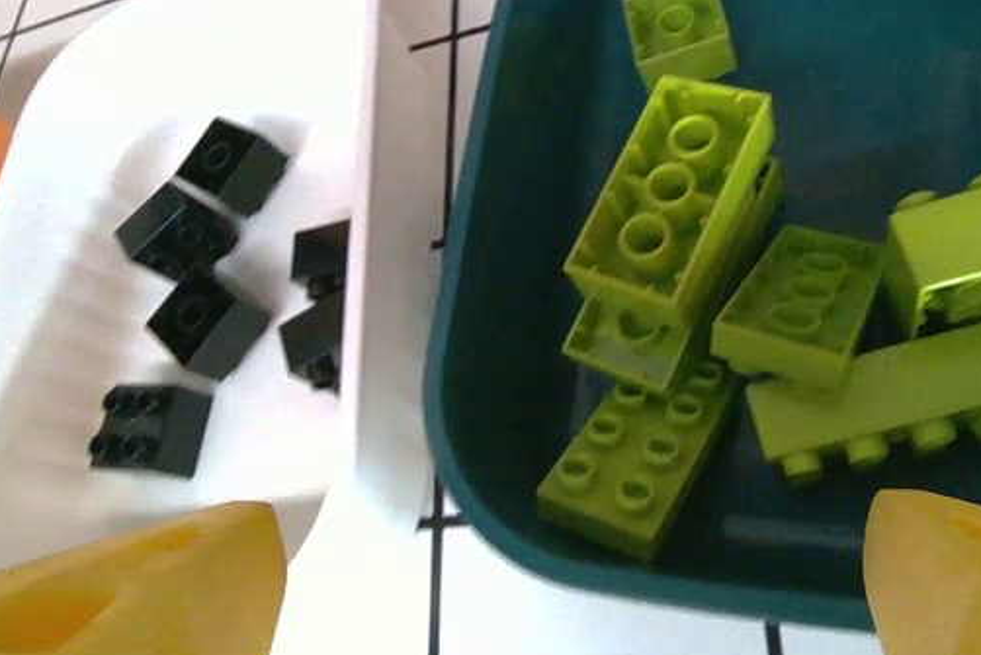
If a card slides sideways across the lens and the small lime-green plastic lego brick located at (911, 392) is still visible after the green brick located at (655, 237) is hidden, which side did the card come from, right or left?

left

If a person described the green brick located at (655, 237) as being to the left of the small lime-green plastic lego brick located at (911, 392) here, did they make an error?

no

